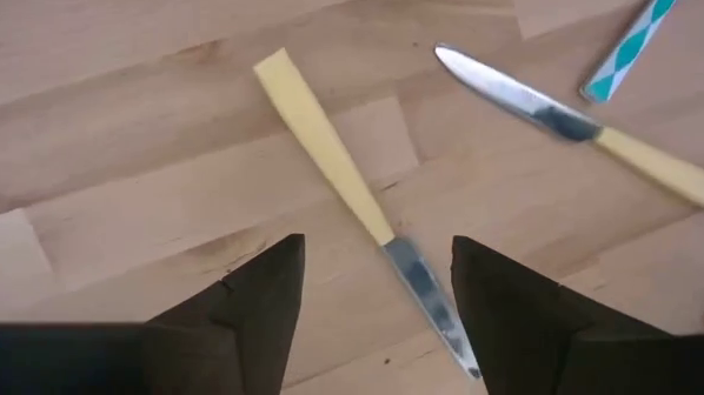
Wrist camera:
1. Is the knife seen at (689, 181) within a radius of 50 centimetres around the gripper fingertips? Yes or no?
yes
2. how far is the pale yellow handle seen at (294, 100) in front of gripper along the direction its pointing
approx. 8.9 centimetres
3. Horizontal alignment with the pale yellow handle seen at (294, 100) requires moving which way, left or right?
left
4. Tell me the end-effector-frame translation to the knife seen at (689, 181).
right: 20.2 centimetres, down: 2.4 centimetres, forward: 12.5 centimetres
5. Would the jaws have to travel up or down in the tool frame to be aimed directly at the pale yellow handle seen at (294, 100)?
up
